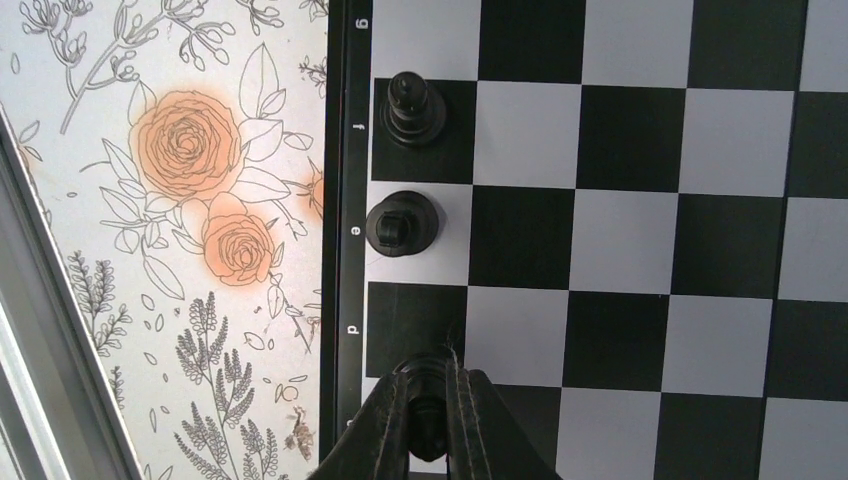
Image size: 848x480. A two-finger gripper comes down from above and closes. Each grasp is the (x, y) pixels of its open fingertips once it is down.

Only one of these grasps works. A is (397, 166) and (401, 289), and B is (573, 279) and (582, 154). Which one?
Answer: A

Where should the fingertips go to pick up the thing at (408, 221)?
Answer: [[376, 169], [423, 288]]

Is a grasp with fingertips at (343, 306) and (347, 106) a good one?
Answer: No

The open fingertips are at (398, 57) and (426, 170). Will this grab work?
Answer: Yes

